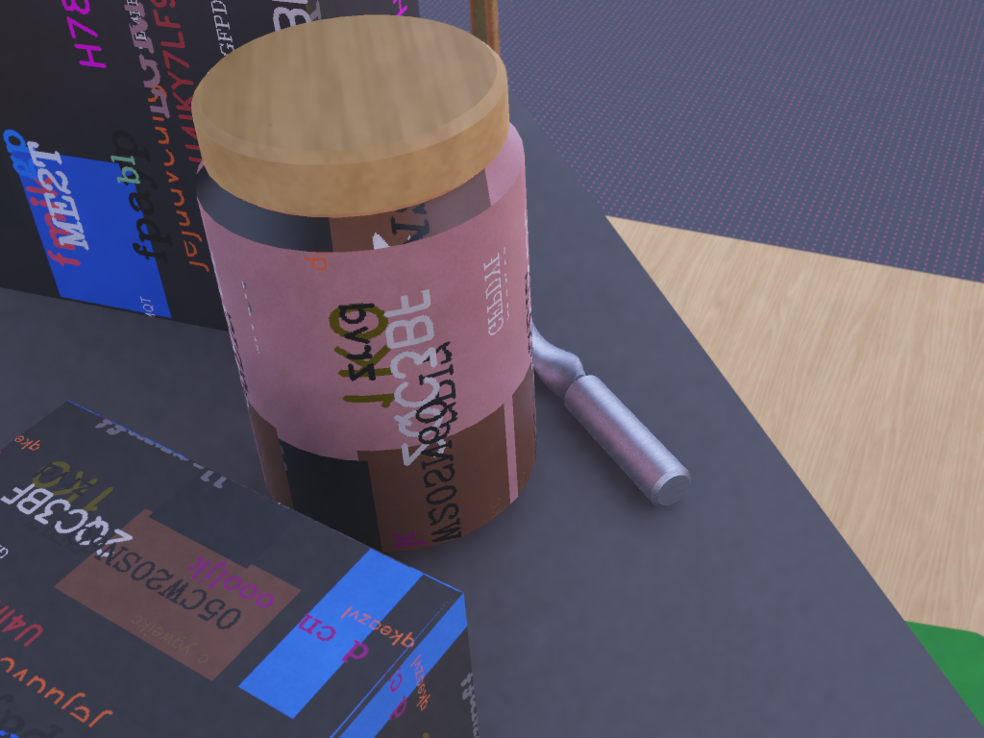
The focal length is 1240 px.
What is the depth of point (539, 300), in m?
0.386
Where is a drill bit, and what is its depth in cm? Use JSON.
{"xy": [611, 424], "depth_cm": 32.3}
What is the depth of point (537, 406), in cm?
34.7
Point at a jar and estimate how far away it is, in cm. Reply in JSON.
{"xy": [374, 272], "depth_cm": 24.8}
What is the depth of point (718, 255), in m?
0.914
